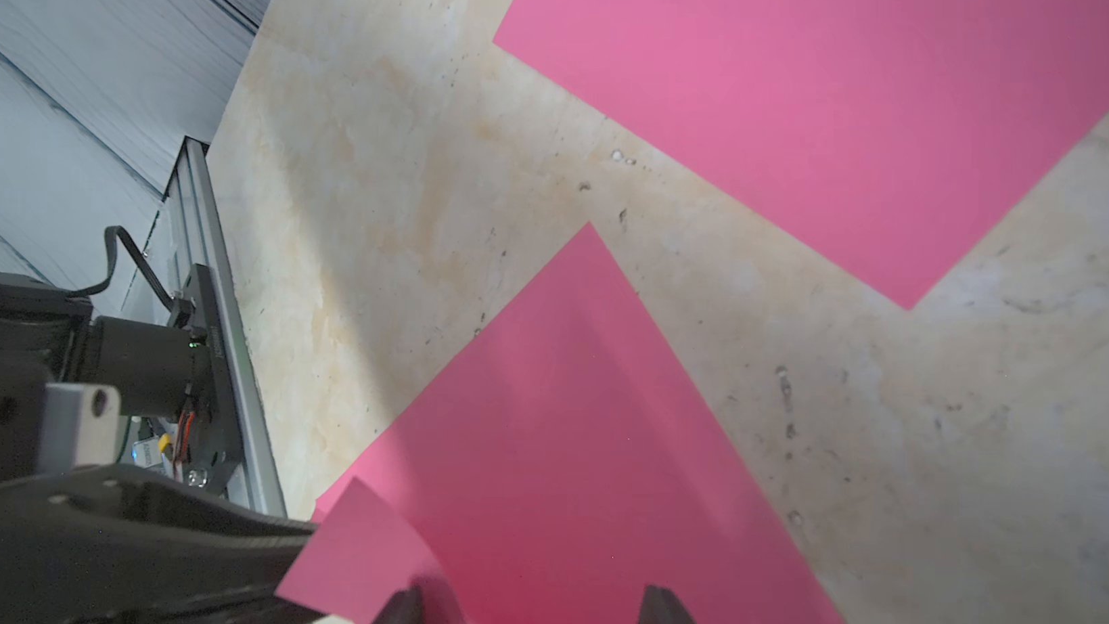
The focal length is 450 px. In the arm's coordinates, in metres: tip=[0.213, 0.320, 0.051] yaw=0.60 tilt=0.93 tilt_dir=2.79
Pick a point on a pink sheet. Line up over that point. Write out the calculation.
Pink sheet: pixel (566, 480)
Going straight down, the gripper lands at: (628, 566)
Error right in the image ≈ -0.020 m
Error up in the image ≈ 0.021 m
Image right, in the arm's axes = (cos(yaw), sin(yaw)) = (cos(0.60), sin(0.60)) = (0.825, 0.565)
Image up, in the arm's axes = (-sin(yaw), cos(yaw)) = (-0.565, 0.825)
Move = error right * image right + error up * image up = -0.020 * (0.825, 0.565) + 0.021 * (-0.565, 0.825) = (-0.028, 0.006) m
Goal = tip + move = (0.213, 0.320) + (-0.028, 0.006) = (0.185, 0.326) m
Length of the move = sqrt((-0.028)^2 + 0.006^2) = 0.029 m
Lined up before moving (within 0.02 m)? 0.029 >= 0.02, so no
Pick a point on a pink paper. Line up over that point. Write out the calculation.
Pink paper: pixel (872, 65)
Going straight down, the gripper lands at: (628, 566)
Error right in the image ≈ 0.071 m
Error up in the image ≈ 0.110 m
Image right, in the arm's axes = (cos(yaw), sin(yaw)) = (cos(0.60), sin(0.60)) = (0.825, 0.565)
Image up, in the arm's axes = (-sin(yaw), cos(yaw)) = (-0.565, 0.825)
Move = error right * image right + error up * image up = 0.071 * (0.825, 0.565) + 0.110 * (-0.565, 0.825) = (-0.004, 0.131) m
Goal = tip + move = (0.213, 0.320) + (-0.004, 0.131) = (0.209, 0.451) m
Length of the move = sqrt((-0.004)^2 + 0.131^2) = 0.131 m
Lined up before moving (within 0.02 m)? 0.131 >= 0.02, so no
